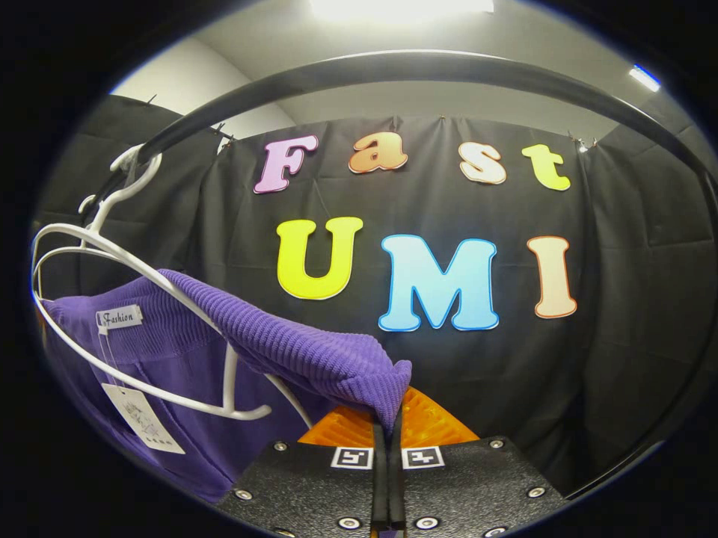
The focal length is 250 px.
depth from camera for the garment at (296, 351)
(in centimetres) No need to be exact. around 10 cm
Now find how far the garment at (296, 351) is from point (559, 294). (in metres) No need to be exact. around 0.80 m
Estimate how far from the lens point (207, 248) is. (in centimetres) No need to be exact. around 87 cm
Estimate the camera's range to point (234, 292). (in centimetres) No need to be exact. around 82 cm
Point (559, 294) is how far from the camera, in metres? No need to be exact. around 0.55 m
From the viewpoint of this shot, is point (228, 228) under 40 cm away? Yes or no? no
